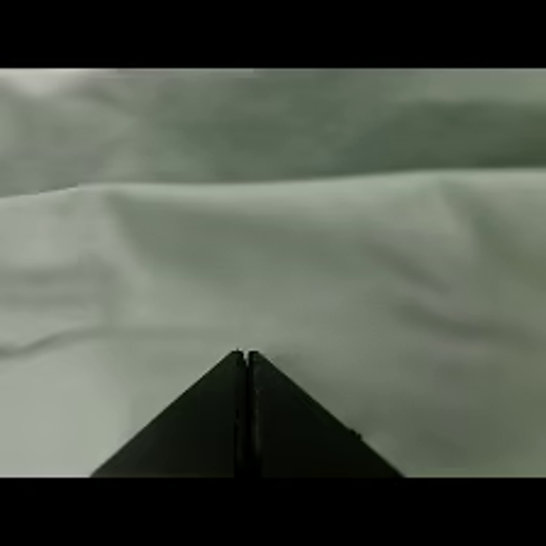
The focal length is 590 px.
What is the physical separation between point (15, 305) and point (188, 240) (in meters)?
0.08

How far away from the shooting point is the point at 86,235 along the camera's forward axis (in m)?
0.23

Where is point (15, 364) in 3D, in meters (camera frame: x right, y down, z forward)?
(-0.090, 0.031, 0.221)

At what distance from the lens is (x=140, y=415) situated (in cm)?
25.1

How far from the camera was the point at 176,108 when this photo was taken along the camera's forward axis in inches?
9.73

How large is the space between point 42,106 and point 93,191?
1.42 inches

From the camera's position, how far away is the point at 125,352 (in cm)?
24.4

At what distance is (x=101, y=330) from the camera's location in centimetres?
23.8

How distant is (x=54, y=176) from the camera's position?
0.22 meters

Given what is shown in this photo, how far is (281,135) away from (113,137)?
8.2 cm

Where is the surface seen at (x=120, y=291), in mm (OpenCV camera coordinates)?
(-55, 4, 241)

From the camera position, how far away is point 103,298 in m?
0.24

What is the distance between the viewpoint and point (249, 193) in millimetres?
269

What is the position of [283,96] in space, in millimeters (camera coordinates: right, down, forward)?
(14, -88, 275)

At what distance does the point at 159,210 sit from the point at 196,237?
2.0cm

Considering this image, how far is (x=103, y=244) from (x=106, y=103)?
56 millimetres

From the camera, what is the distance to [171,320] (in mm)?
255
